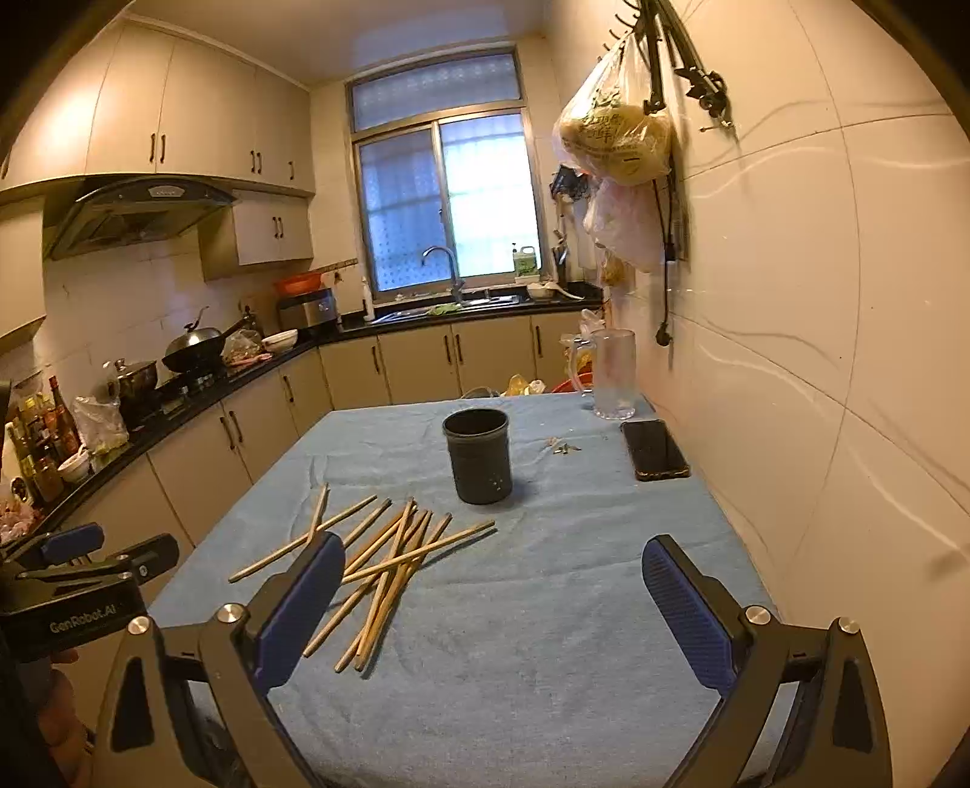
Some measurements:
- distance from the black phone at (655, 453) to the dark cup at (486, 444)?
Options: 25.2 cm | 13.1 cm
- 25.2 cm
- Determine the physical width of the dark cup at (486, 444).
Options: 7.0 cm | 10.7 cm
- 7.0 cm
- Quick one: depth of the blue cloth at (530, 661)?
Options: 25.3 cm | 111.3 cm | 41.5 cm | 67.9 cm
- 25.3 cm
